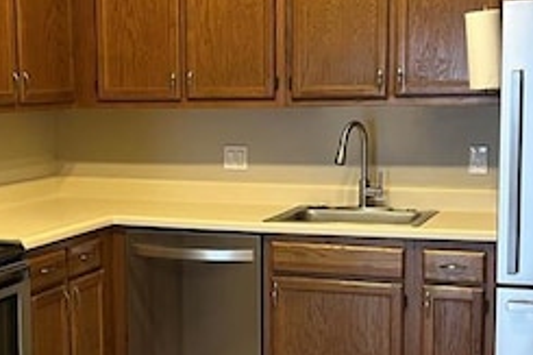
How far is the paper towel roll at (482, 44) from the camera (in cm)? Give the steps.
Endpoints: (482, 8), (485, 92)
Physical span ≈ 30.5 cm
Span in pixels = √((485 - 482)² + (92 - 8)²) = 84 px
Focal length ≈ 1010 px
Distance from the camera = focal length × physical span / span in pixels = 1010 × 30.5 / 84 = 366.7 cm
